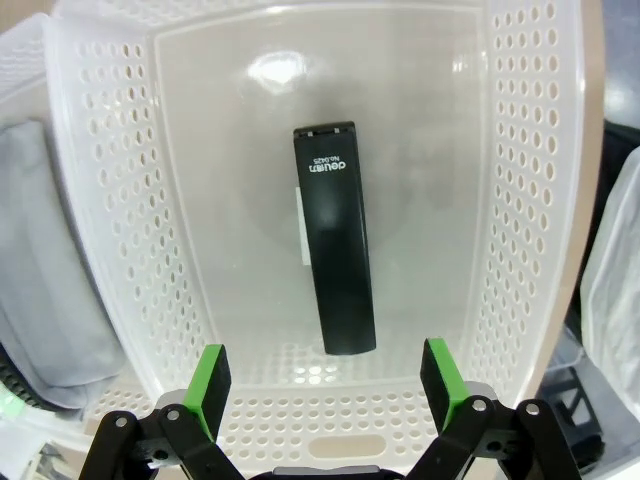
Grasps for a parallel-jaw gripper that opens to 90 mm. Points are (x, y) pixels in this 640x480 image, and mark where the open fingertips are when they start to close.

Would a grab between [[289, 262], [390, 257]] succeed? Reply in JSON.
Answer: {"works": true}

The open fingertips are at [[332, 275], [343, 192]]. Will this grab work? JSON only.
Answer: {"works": false, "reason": "too_narrow"}

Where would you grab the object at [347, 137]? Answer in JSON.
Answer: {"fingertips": [[293, 241], [383, 230]]}

